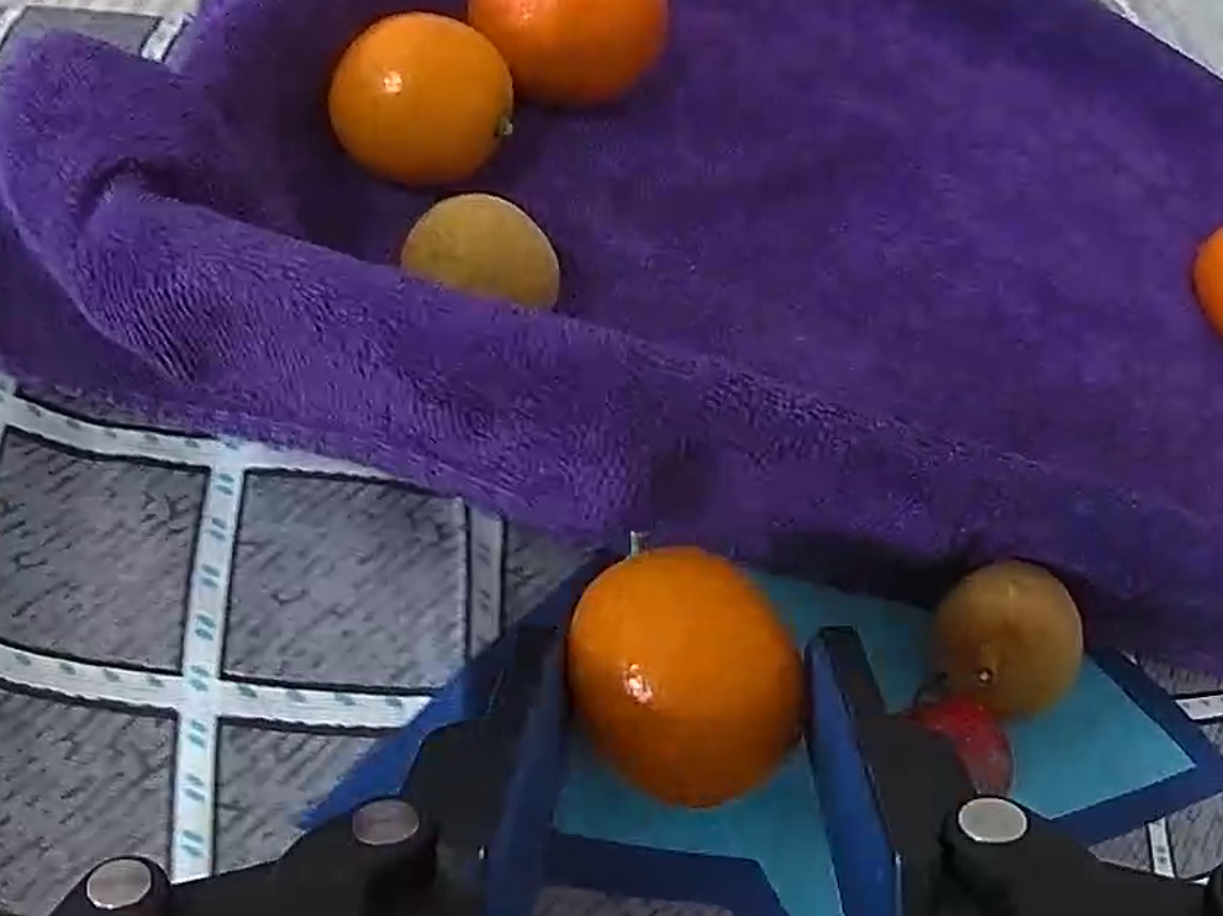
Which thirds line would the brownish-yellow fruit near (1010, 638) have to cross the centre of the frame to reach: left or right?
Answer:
left
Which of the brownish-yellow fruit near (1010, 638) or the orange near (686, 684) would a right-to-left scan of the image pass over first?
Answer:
the brownish-yellow fruit
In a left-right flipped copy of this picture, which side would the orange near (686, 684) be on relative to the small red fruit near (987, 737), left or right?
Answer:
right
